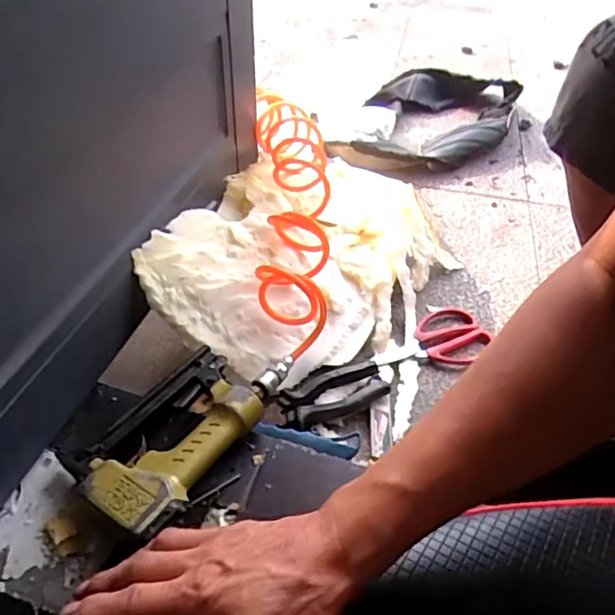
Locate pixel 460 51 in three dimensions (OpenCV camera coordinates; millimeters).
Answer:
(488, -817, 1777)

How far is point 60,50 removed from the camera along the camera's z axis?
0.765 metres

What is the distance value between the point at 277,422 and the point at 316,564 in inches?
13.09

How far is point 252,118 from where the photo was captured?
88.8cm

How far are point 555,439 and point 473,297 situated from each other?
515mm

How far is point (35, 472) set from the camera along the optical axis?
0.512m

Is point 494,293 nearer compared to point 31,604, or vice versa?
point 31,604

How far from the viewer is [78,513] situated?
1.565 feet

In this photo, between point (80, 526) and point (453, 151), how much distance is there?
0.943m

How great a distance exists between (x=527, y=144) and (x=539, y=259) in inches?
18.90

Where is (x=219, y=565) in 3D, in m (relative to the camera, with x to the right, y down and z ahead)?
(-0.047, 0.138, 0.297)

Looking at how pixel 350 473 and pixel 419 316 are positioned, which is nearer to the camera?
pixel 350 473

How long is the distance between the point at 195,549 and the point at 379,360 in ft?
1.324

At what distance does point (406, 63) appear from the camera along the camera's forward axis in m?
1.687

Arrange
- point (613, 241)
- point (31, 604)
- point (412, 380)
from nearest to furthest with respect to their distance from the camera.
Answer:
point (613, 241), point (31, 604), point (412, 380)

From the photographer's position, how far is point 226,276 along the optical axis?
653mm

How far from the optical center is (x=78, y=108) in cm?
90.7

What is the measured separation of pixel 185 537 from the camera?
340 millimetres

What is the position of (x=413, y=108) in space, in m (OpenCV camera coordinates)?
(0.252, -0.471, 1.322)

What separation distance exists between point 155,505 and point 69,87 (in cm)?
69.6

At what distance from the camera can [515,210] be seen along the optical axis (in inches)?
39.45

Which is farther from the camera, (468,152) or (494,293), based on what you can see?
(468,152)

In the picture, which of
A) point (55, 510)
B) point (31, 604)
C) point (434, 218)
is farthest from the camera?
point (434, 218)
